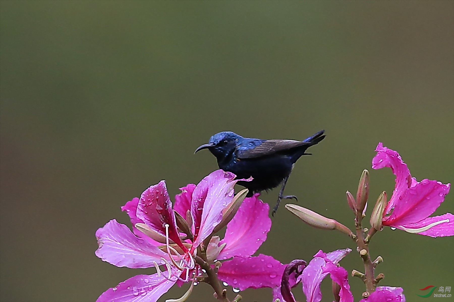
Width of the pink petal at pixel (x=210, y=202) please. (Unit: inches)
1 in.
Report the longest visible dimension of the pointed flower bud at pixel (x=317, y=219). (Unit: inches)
2 in.
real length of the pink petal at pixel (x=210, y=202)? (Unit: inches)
2 in.
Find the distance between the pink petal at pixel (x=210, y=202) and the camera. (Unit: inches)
17 in.
